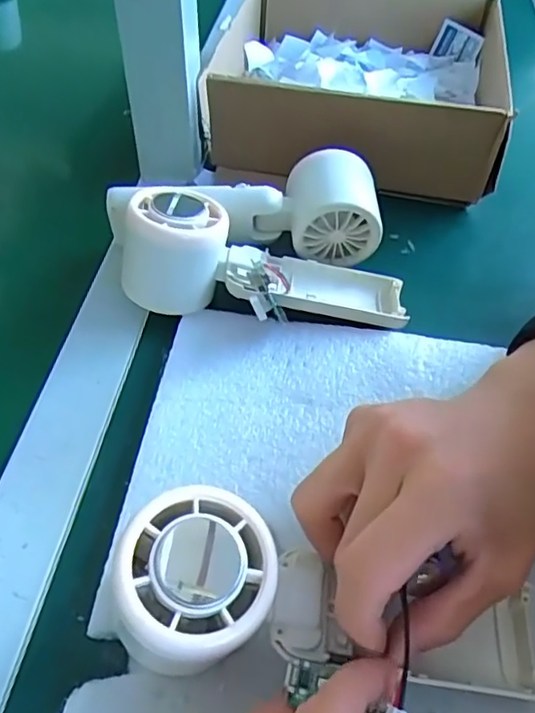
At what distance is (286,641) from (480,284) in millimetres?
259

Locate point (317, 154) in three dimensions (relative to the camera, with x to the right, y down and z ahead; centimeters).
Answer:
(3.1, -12.7, 36.9)

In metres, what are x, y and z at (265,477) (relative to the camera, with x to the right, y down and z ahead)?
(-0.001, 0.058, 0.285)

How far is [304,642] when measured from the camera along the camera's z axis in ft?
0.718

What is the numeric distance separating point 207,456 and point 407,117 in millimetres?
254

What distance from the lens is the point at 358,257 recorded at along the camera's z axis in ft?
1.226

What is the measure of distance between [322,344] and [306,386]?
0.096 feet

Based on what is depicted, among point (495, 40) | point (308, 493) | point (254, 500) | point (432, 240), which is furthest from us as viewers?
point (495, 40)

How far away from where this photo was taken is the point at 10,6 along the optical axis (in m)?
0.650

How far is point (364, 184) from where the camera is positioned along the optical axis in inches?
14.72

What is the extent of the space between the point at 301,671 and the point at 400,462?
79mm

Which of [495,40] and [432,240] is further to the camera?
[495,40]

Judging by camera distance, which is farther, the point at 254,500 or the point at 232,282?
the point at 232,282

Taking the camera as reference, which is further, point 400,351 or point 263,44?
point 263,44

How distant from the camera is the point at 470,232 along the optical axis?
1.351 ft

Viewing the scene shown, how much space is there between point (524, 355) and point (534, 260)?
0.155 m

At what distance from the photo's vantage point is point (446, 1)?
0.505m

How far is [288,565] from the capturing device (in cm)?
23.5

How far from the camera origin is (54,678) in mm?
237

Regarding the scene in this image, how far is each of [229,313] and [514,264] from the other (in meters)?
0.197

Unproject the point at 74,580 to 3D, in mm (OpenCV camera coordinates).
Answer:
(-83, 97, 260)

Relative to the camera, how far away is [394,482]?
0.202 meters

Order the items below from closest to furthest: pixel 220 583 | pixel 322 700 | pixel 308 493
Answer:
pixel 322 700, pixel 220 583, pixel 308 493
